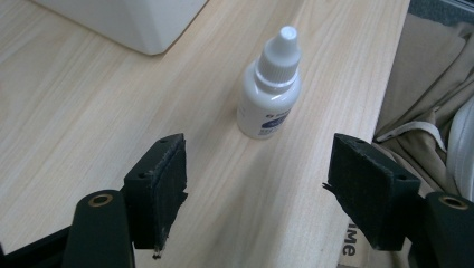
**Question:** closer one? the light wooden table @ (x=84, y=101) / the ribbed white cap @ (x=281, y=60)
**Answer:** the ribbed white cap

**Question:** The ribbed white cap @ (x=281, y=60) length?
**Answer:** approx. 25 millimeters

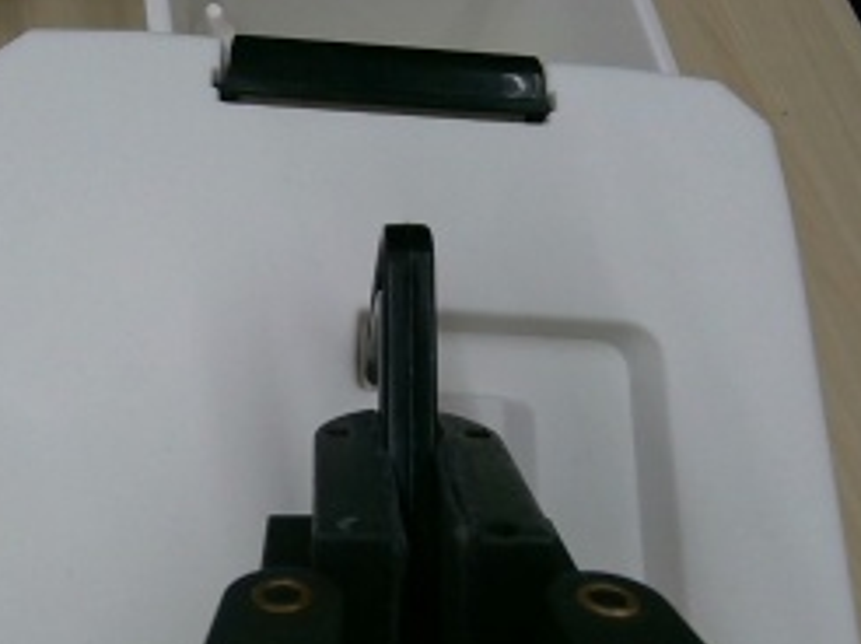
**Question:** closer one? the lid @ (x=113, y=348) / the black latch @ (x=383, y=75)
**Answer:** the lid

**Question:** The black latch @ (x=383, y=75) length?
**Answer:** approx. 68 millimeters

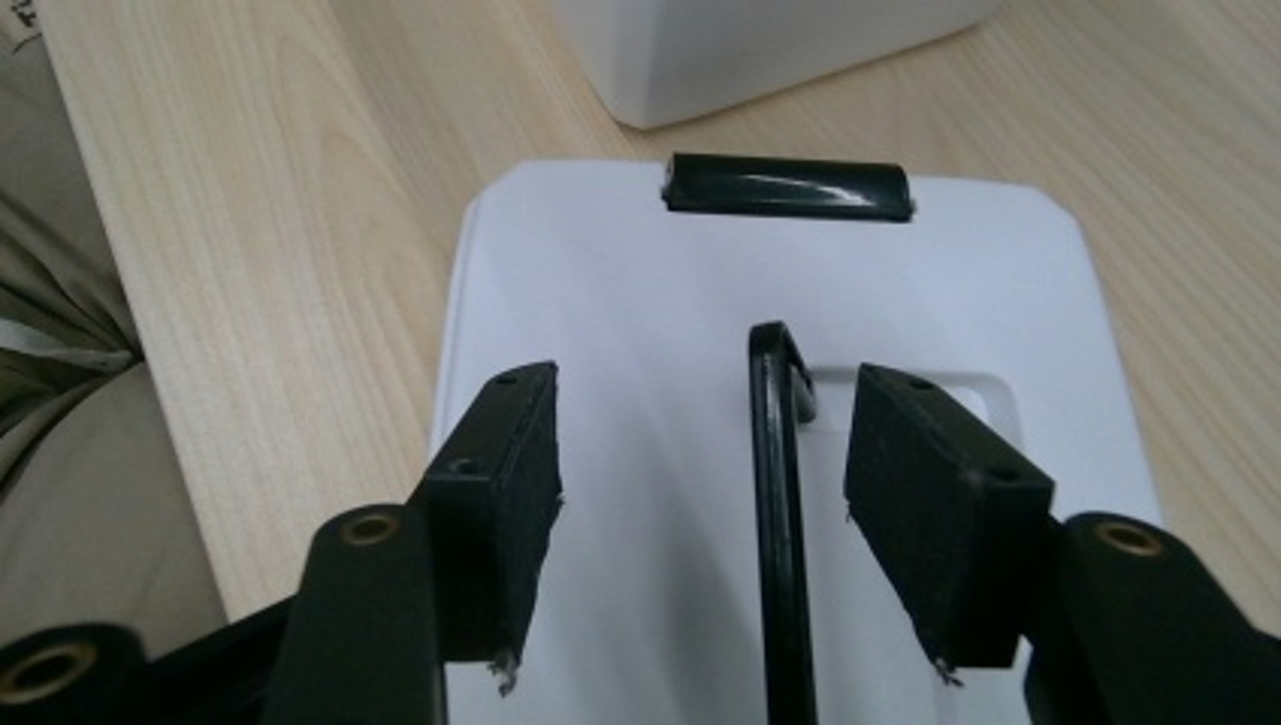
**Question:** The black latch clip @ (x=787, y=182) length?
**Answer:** approx. 69 millimeters

